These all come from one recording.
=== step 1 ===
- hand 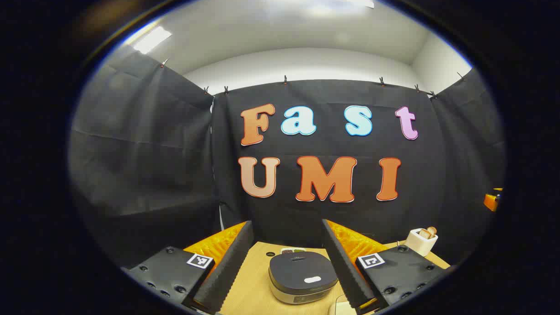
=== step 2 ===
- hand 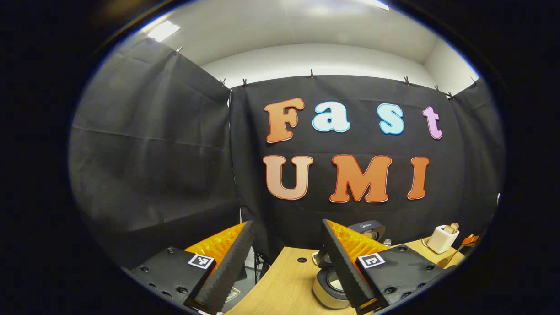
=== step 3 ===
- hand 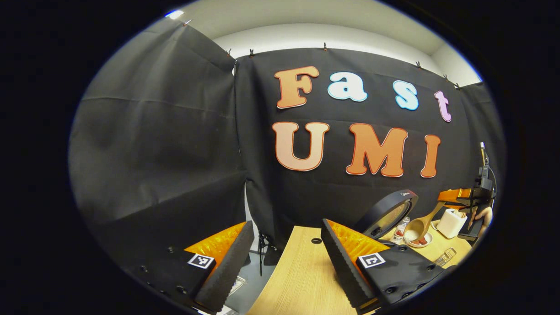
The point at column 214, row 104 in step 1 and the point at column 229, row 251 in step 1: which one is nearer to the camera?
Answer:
The point at column 229, row 251 in step 1.
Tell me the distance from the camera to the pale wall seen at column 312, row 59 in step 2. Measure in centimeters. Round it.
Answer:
~96 centimeters.
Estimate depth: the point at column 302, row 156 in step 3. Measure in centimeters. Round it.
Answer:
~83 centimeters.
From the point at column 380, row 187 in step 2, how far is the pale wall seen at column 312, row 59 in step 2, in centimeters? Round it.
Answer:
~123 centimeters.
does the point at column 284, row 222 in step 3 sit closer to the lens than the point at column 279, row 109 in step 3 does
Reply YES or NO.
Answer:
NO.
